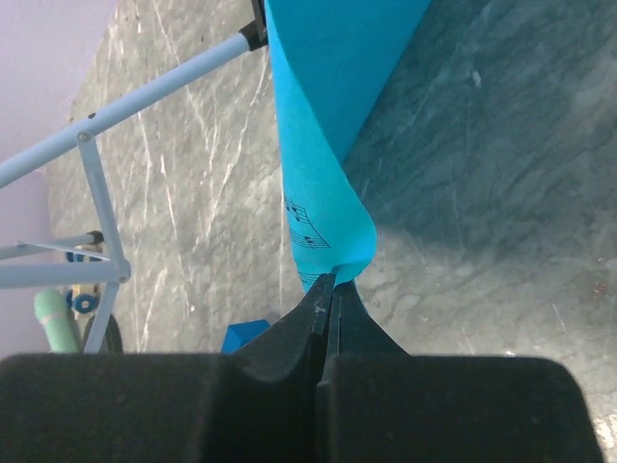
- Is the spot at pixel (x=500, y=280) located more distant from the camera compared to the spot at pixel (x=405, y=437)?
- Yes.
- Relative to the camera, is the spot at pixel (x=190, y=309) farther off than the spot at pixel (x=560, y=63)?
- Yes.
- How far back from the lens is the spot at pixel (x=548, y=176)? I need it in centimeters. Use a full sentence.
- The distance from the camera to the spot at pixel (x=548, y=176) comes out to 17.3 centimetres.
